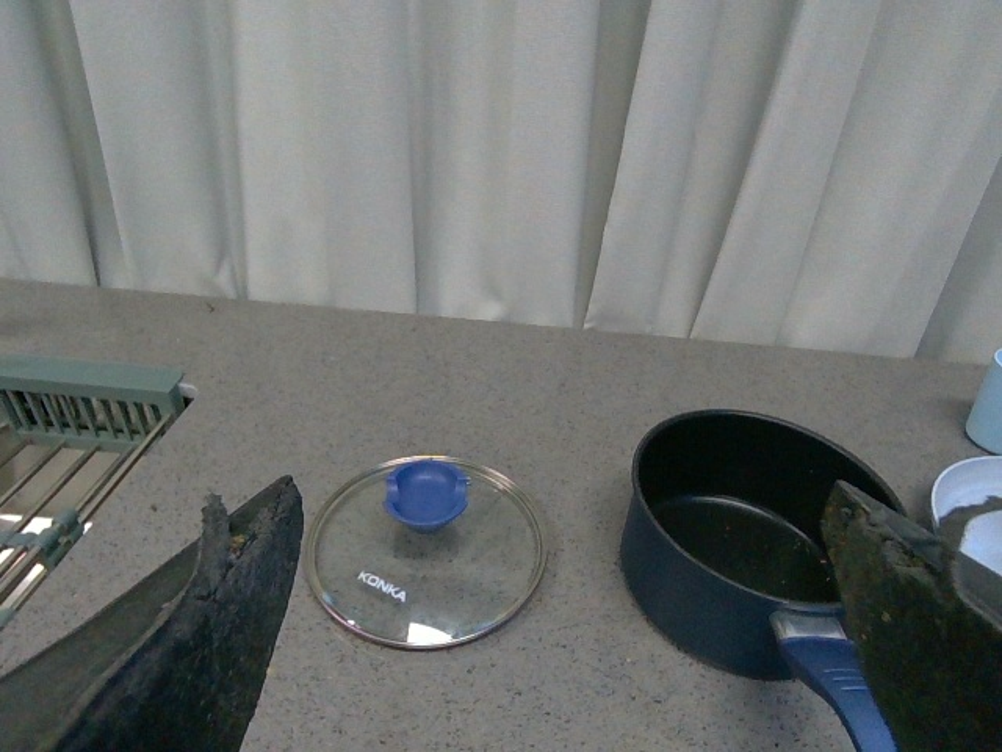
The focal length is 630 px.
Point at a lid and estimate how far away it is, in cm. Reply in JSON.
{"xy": [426, 552], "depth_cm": 44.2}
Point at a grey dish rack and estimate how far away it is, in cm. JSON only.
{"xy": [79, 419], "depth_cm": 62.5}
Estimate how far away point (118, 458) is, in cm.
60.5
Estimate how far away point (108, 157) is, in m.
0.654
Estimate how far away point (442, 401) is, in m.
0.599
